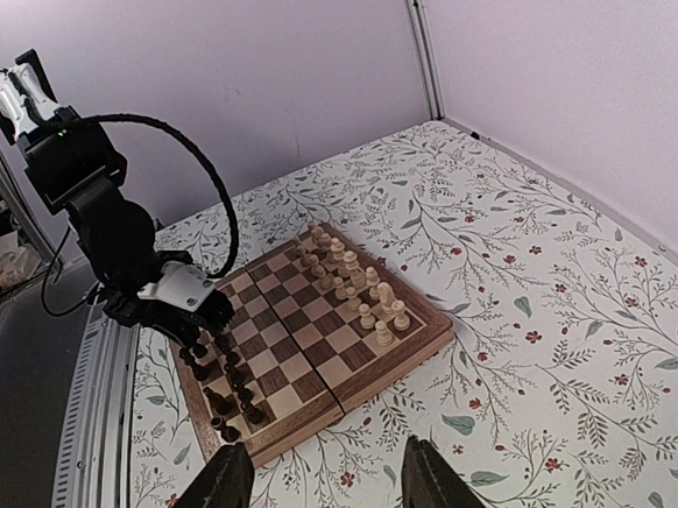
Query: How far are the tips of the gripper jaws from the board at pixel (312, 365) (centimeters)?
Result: around 31.7 cm
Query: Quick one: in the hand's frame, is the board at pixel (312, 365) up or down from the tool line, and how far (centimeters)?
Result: down by 18.7 cm
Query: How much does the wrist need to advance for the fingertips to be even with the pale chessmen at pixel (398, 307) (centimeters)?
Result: around 29.8 cm
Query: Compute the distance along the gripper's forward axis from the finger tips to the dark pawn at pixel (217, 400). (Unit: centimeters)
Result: around 21.9 cm
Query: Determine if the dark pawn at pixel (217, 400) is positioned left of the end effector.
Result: yes
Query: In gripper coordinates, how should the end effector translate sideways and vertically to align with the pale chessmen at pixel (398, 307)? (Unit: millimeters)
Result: right by 87 mm, down by 142 mm
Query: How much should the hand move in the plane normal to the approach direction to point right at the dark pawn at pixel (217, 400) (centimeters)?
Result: left by 10.4 cm, down by 20.5 cm
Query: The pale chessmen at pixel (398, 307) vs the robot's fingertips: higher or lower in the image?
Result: higher
